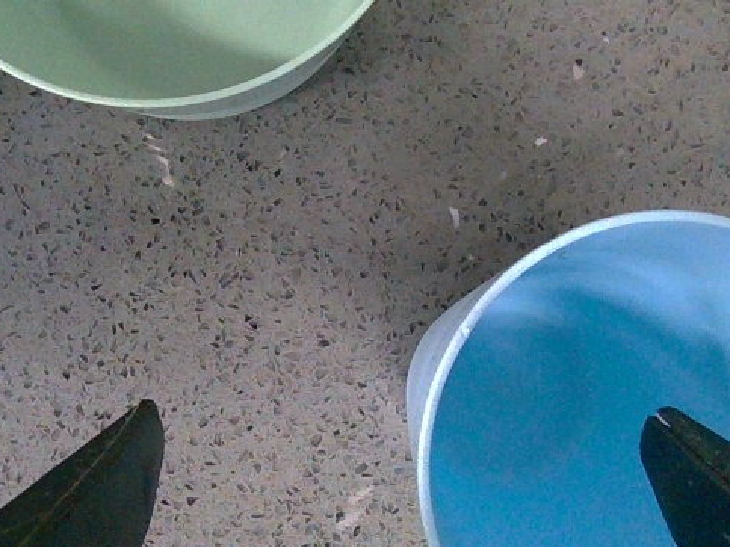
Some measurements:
direct distance the green bowl at [148, 2]–the spot at pixel [21, 467] = 5.2 inches
3D distance between the spot at pixel [541, 154] and the spot at pixel [390, 364] = 3.0 inches
the spot at pixel [21, 467] depth from viewpoint = 6.2 inches
estimated depth of the green bowl at [148, 2] = 6.6 inches
the spot at pixel [541, 154] z-depth = 7.1 inches
the spot at pixel [82, 177] to the spot at pixel [378, 280] straight line = 3.5 inches
